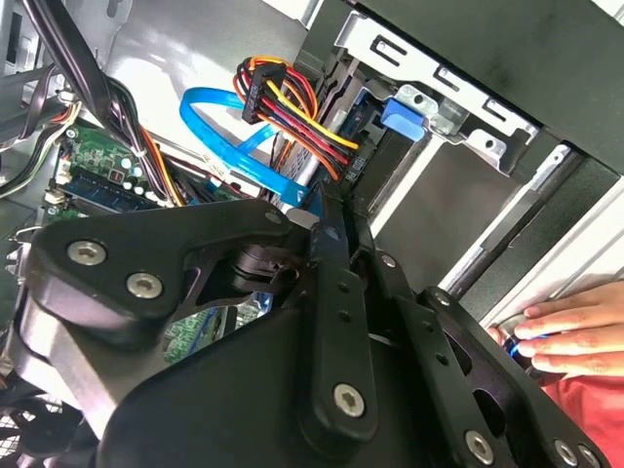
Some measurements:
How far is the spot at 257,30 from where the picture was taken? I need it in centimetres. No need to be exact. 27 centimetres
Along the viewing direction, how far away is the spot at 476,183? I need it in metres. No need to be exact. 0.21 metres
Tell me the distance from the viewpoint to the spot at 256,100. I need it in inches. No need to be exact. 6 inches
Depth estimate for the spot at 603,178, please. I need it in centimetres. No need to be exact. 15 centimetres
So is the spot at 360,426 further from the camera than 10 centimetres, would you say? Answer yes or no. no
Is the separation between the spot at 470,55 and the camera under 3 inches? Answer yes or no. no
